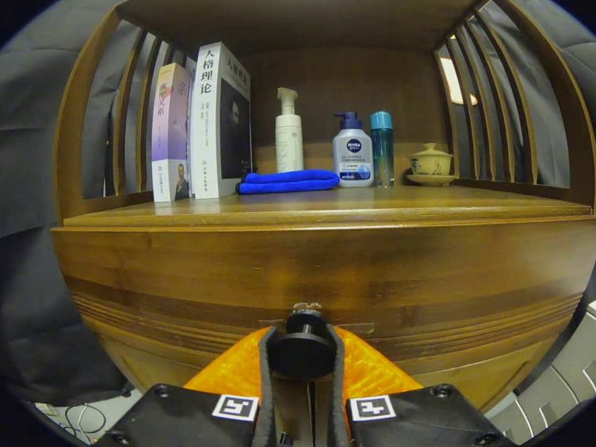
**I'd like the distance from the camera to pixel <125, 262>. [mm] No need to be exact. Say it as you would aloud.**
one hundred eighty-four millimetres

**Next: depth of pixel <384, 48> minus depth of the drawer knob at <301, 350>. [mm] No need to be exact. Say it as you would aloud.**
three hundred millimetres

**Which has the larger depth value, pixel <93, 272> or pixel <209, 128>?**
pixel <209, 128>

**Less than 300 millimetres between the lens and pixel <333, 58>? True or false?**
false

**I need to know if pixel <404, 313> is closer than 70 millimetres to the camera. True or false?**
false

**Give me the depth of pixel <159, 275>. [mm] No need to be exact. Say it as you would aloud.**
one hundred eighty-one millimetres

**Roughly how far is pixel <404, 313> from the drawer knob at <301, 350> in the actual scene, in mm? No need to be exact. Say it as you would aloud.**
eighty-five millimetres

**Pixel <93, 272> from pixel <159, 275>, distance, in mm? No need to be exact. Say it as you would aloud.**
ninety-eight millimetres

